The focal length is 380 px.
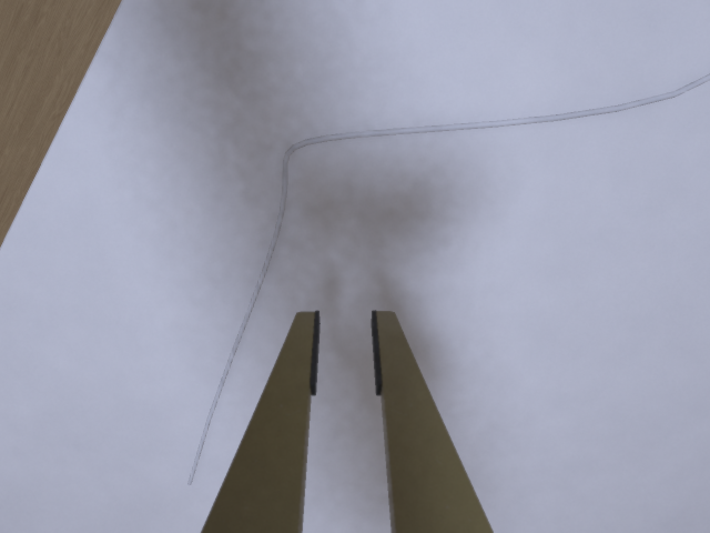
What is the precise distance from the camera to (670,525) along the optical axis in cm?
35.3

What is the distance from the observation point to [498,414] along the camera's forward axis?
0.304 meters

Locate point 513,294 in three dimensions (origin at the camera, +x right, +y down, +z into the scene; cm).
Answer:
(11.0, 1.9, 26.5)

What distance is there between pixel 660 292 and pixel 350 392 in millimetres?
231

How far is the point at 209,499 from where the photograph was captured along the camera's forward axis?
13.39 inches

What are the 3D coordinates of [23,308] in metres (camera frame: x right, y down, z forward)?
(-0.242, 0.030, 0.266)

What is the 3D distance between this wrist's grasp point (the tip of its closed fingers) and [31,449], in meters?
0.358

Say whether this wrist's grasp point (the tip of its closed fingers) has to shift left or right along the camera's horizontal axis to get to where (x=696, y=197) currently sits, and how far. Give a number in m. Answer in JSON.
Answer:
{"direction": "right", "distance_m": 0.216}

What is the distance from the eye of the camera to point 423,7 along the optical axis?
201mm

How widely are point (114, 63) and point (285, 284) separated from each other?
0.163m

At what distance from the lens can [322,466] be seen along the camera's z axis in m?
0.325

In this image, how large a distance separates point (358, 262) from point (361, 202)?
4.1 centimetres

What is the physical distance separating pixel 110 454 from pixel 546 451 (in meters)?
0.372

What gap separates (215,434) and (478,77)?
0.325m

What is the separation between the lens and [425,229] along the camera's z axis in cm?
24.7

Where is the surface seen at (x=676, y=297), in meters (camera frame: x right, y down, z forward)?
(0.221, 0.021, 0.266)

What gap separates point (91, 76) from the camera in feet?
0.692

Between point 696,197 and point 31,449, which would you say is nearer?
point 696,197

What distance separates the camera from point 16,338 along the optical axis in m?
0.275

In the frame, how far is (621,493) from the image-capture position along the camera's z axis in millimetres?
338

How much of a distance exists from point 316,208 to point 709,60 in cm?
23.4
